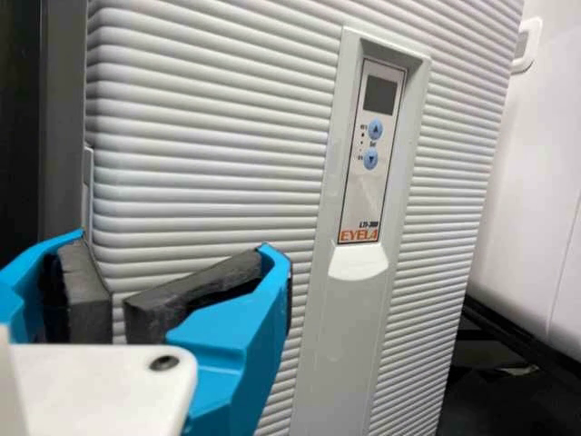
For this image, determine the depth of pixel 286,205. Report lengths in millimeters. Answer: 210 mm
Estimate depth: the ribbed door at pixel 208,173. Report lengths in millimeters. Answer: 184 mm
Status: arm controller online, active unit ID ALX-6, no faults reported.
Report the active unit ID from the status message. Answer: ALX-6
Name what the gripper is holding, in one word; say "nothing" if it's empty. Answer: Nothing
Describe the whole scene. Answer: A pale grey appliance with a horizontally ribbed front fills most of the view, with a narrow control panel carrying a small dark display, two blue arrow buttons and an EYELA label. Blue gripper fingers with dark pads are in the lower left. Another white unit is partly visible on the right.
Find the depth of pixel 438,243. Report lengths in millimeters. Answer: 296 mm
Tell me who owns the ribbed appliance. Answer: Can't tell from the photo.
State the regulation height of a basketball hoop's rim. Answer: A regulation basketball rim is 10 feet (about 3.05 metres) above the floor.
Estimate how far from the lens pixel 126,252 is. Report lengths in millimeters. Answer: 174 mm
